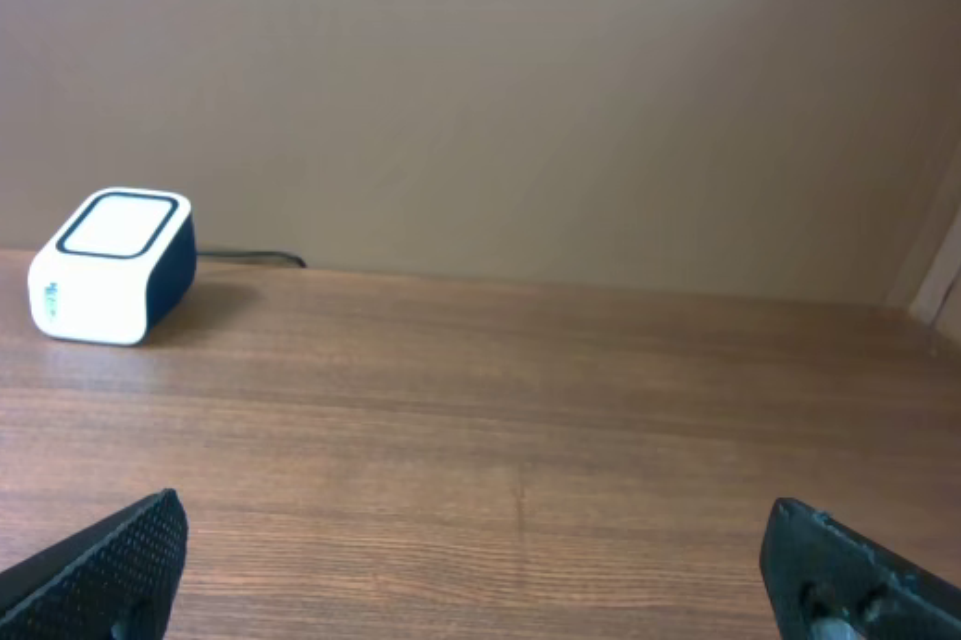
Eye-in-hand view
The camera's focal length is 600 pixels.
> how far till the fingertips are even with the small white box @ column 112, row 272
34cm.
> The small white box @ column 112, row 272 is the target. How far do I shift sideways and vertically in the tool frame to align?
Left: 27cm, then down: 9cm.
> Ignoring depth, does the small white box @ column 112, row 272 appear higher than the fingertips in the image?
Yes.
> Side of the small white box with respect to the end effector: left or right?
Left.
